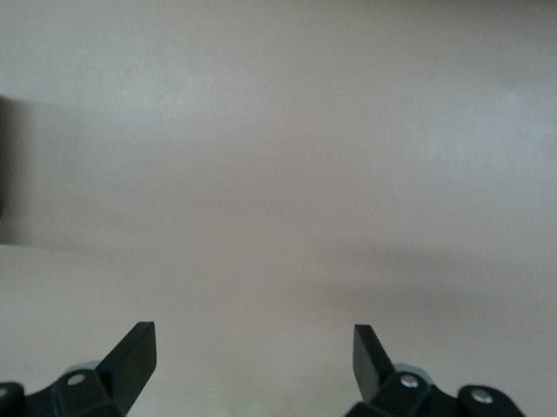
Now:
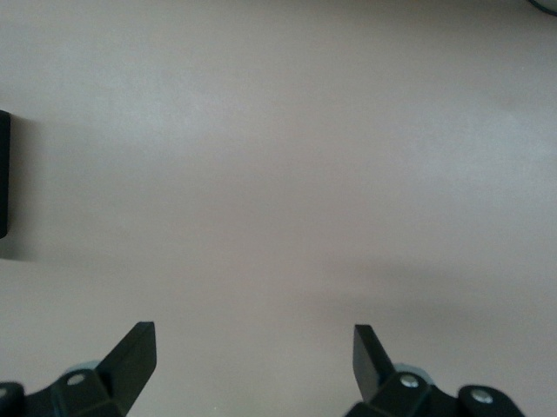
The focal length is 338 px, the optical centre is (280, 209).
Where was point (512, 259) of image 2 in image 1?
[510, 240]
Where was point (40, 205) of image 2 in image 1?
[32, 188]
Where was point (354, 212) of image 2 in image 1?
[351, 193]
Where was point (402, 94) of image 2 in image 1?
[401, 71]
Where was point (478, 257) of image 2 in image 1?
[476, 238]
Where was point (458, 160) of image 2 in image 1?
[457, 139]
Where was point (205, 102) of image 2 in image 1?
[199, 80]
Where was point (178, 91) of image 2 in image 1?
[171, 70]
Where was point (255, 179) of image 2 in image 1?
[250, 160]
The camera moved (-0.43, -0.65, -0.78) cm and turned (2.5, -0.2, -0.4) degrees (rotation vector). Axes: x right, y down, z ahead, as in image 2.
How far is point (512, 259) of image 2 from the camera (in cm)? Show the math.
Match in image 1: (510, 240)
Lens distortion: small
Without the rotation = (510, 240) rotated by (-2.5, 0.2, 0.4) degrees = (513, 257)
Parallax in y = 257 − 259 = -2 px, too small to triangulate
Depth by eye ≈ 59.1 cm
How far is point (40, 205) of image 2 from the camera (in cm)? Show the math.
Match in image 1: (32, 188)
Lens distortion: small
Without the rotation = (32, 188) rotated by (-2.5, 0.2, 0.4) degrees = (34, 201)
Parallax in x = 34 − 40 = -6 px, too small to triangulate
Depth by eye ≈ 59.0 cm
